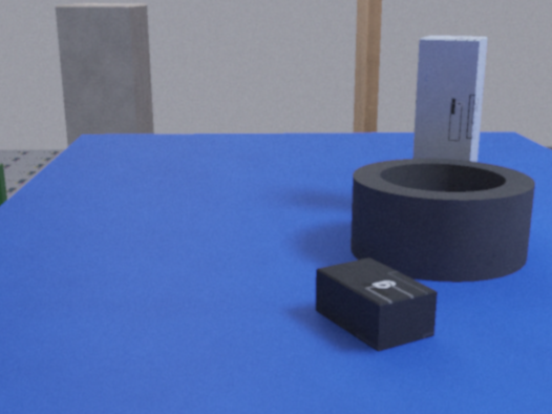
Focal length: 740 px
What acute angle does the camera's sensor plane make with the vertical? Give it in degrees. About 16 deg.
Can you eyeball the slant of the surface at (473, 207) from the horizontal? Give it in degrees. About 90 deg.
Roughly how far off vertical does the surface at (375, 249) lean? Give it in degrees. About 0 deg.
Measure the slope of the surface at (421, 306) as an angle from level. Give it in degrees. About 90 deg.
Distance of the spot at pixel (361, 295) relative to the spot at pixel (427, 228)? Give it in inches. About 3.5 inches.
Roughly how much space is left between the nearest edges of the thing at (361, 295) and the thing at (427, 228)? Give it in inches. About 1.6 inches.
